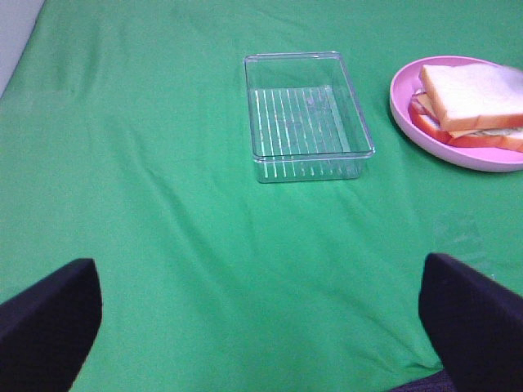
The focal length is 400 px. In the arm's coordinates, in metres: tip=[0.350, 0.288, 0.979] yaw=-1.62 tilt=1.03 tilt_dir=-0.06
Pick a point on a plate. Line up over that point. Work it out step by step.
Plate: pixel (485, 159)
Where the gripper would land: below the picture
Error right in the picture ≈ 0.262 m
Error up in the picture ≈ 0.246 m
Picture right, in the arm's axes = (cos(yaw), sin(yaw)) = (cos(-1.62), sin(-1.62)) = (-0.049, -0.999)
Picture up, in the arm's axes = (-sin(yaw), cos(yaw)) = (0.999, -0.049)
Move = error right · picture right + error up · picture up = 0.262 · (-0.049, -0.999) + 0.246 · (0.999, -0.049) = (0.233, -0.274) m
Target = tip + move = (0.350, 0.288) + (0.233, -0.274) = (0.583, 0.014) m
Length of the move = √(0.233² + (-0.274)²) = 0.360 m
Lined up before moving (within 0.02 m)? 0.360 ≥ 0.02, so no
